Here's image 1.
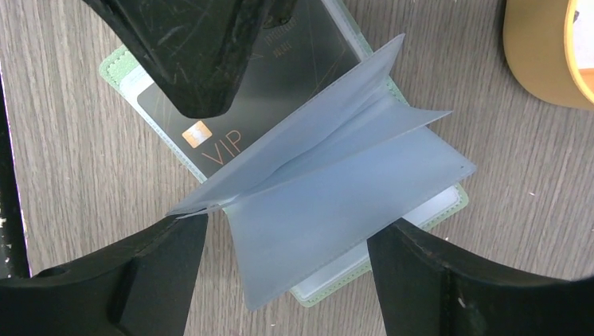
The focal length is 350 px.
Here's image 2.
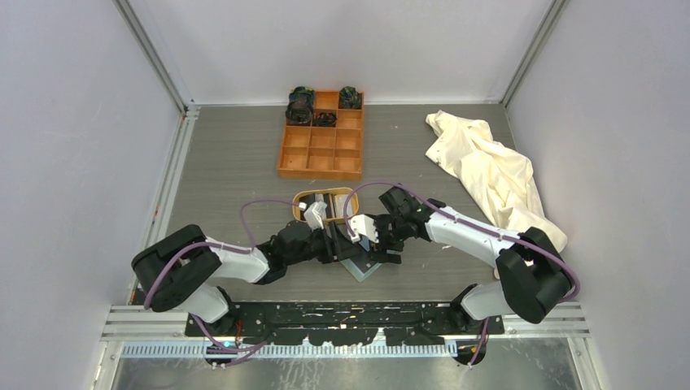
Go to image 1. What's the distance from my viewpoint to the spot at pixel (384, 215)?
4.8 inches
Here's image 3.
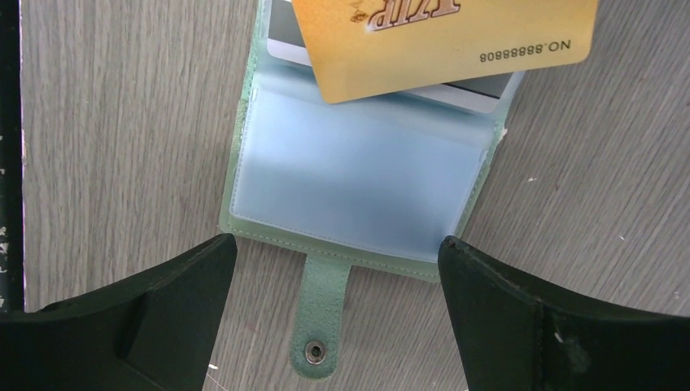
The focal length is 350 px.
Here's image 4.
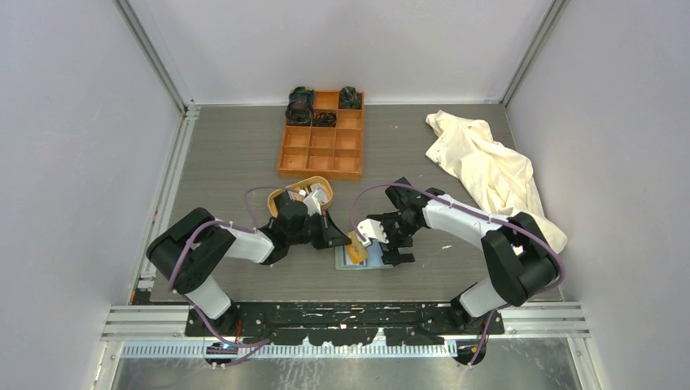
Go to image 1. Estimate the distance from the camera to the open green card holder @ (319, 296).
7.3 inches
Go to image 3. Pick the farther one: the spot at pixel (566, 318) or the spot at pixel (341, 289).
the spot at pixel (341, 289)
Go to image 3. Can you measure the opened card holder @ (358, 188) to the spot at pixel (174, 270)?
2.8 inches
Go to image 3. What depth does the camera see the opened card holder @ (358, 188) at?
5.4 inches
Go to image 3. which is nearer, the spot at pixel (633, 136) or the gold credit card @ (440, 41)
the gold credit card @ (440, 41)
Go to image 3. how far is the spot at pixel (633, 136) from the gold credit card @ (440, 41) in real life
4.0 inches
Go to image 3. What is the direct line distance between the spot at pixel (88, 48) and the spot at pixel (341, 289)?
5.6 inches
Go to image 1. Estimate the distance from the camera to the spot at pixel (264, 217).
5.5 inches
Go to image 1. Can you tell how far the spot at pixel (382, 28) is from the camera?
6.2 inches
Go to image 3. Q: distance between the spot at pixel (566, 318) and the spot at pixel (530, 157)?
4.0 inches
